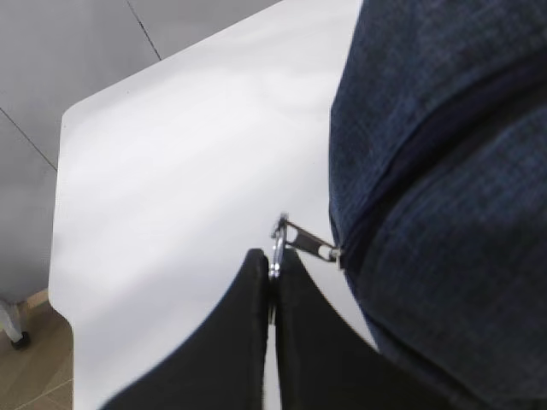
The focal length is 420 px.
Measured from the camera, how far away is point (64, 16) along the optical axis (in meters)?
0.97

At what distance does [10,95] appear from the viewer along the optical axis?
104.1cm

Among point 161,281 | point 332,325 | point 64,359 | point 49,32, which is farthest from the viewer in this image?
point 64,359

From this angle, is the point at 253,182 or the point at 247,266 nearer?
the point at 247,266

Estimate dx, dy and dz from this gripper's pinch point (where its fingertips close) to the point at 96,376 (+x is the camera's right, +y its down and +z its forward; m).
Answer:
(-0.126, 0.107, 0.178)

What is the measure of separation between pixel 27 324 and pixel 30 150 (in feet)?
2.48

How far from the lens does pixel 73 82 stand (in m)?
1.07

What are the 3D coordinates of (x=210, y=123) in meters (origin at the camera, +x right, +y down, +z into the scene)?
(-0.078, -0.080, 0.508)

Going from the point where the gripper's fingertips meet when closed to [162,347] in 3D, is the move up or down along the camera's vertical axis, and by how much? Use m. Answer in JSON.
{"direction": "down", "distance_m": 0.086}

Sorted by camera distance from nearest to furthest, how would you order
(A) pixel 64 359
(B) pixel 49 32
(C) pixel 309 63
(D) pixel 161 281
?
(D) pixel 161 281
(C) pixel 309 63
(B) pixel 49 32
(A) pixel 64 359

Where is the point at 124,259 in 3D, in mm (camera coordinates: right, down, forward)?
(-137, 63, 383)

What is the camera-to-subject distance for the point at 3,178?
46.11 inches

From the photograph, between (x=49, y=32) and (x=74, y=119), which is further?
(x=49, y=32)

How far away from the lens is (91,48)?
3.415ft

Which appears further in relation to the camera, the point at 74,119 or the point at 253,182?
the point at 74,119

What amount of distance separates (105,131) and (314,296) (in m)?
0.58

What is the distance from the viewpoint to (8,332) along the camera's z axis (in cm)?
147.1

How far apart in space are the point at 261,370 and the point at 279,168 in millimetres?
334

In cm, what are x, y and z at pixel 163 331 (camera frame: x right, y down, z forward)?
(-8.2, 10.4, 30.8)

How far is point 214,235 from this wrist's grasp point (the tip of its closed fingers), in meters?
0.25

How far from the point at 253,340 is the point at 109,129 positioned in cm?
58.6

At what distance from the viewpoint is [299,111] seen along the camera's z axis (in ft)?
1.50

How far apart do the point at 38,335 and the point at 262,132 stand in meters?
1.43

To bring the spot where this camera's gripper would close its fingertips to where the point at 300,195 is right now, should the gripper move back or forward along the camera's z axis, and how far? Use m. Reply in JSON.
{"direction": "forward", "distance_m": 0.241}

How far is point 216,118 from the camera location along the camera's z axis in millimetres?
514

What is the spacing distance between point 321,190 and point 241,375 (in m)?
0.30

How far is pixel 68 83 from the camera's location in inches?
42.15
